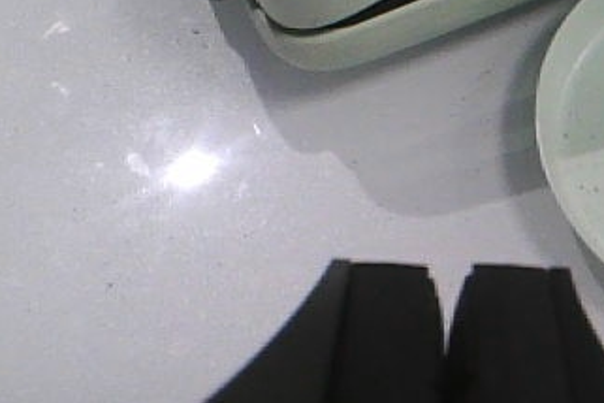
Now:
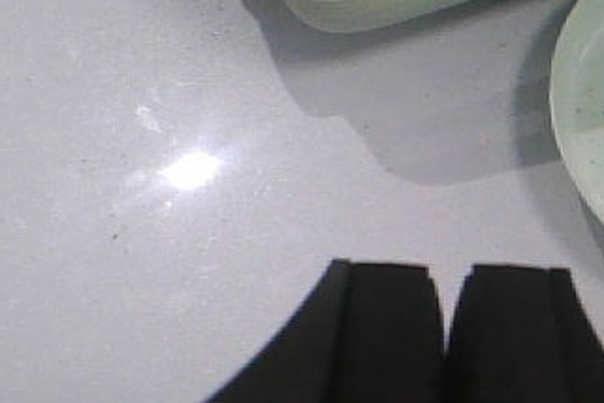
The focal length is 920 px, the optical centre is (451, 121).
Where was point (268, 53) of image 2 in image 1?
[254, 90]
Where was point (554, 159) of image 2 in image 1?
[542, 186]
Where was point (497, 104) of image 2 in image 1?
[485, 132]
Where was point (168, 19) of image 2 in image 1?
[152, 61]
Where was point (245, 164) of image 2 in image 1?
[236, 206]
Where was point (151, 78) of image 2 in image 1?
[138, 122]
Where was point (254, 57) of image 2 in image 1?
[241, 95]
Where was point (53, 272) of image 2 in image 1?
[50, 325]
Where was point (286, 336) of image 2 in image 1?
on the gripper
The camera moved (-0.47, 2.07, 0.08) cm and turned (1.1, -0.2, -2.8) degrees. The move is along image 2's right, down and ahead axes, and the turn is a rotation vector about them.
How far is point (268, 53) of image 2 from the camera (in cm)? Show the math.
Same point in image 1: (254, 90)
Lens distortion: small
Without the rotation = (254, 90) rotated by (-1.1, 0.2, 2.8) degrees = (259, 98)
Disparity in y = 98 - 53 = 45 px
Pixels from centre = 98 - 121 = -23 px
Depth = (focal length × move down - pixels from centre × move ahead) / disparity = (920 × 2.07 - (-23) × 0.08) / 45 = (1904.4 - (-1.84)) / 45 = 1906.24 / 45 = 42.4 cm
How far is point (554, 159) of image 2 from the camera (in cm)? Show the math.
Same point in image 1: (542, 186)
Lens distortion: small
Without the rotation = (542, 186) rotated by (-1.1, 0.2, 2.8) degrees = (542, 208)
Disparity in y = 208 - 159 = 49 px
Pixels from centre = 208 - 121 = 87 px
Depth = (focal length × move down - pixels from centre × move ahead) / disparity = (920 × 2.07 - 87 × 0.08) / 49 = (1904.4 - 6.96) / 49 = 1897.44 / 49 = 38.7 cm
